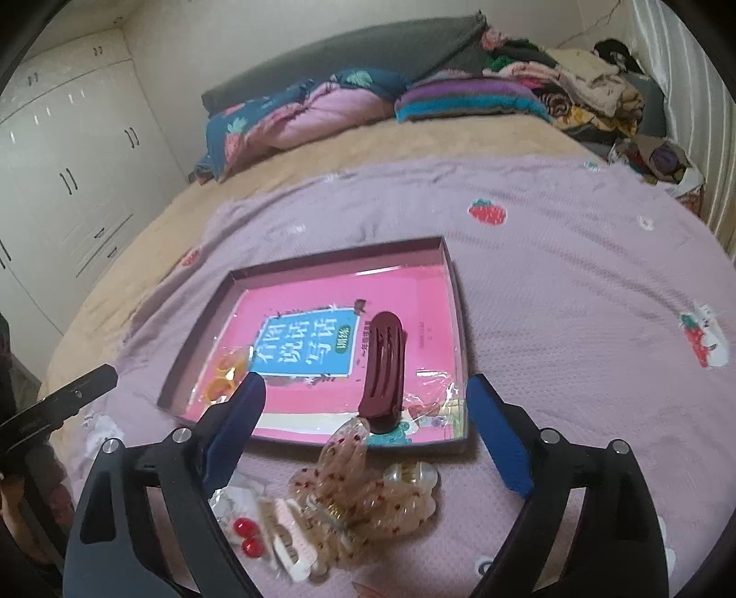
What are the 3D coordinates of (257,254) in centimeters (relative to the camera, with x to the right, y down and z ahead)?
(-18.2, -8.1, 45.1)

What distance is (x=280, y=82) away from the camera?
1.479 metres

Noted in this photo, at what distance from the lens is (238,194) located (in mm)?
853

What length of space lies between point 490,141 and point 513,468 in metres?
0.789

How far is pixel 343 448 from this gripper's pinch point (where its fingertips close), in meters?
0.055

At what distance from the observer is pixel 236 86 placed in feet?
4.938

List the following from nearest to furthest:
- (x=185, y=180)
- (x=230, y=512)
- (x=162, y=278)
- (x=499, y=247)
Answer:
(x=230, y=512) < (x=499, y=247) < (x=162, y=278) < (x=185, y=180)

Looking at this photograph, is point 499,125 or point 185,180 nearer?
point 499,125

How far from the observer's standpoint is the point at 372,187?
51.5 centimetres

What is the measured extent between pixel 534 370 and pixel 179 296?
0.518m

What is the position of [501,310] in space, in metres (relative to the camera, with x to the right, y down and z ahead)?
(0.133, 0.008, 0.254)

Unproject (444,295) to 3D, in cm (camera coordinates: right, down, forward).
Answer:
(8.4, -0.8, 29.3)

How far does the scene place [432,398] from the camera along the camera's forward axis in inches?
8.50

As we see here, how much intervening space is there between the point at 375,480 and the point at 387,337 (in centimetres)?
13.5

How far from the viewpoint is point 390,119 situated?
106.9 cm

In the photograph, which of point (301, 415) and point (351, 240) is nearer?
point (301, 415)

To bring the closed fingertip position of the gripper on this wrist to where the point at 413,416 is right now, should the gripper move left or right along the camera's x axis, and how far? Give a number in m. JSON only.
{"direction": "right", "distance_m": 0.037}

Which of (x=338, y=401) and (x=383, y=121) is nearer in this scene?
(x=338, y=401)

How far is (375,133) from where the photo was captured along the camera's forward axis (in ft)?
3.030

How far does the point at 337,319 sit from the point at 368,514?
0.205 metres

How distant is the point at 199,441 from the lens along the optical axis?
2.58 inches

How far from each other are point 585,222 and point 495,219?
143 millimetres

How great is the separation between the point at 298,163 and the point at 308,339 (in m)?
0.818

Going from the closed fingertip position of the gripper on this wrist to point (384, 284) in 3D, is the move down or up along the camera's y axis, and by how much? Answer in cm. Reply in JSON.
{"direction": "up", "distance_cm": 5.7}

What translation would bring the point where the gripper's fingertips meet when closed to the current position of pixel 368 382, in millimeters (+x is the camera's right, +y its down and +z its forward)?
(2, 31, 103)

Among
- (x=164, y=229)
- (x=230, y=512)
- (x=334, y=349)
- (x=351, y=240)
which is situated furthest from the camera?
(x=164, y=229)

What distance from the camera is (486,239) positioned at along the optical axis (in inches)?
13.04
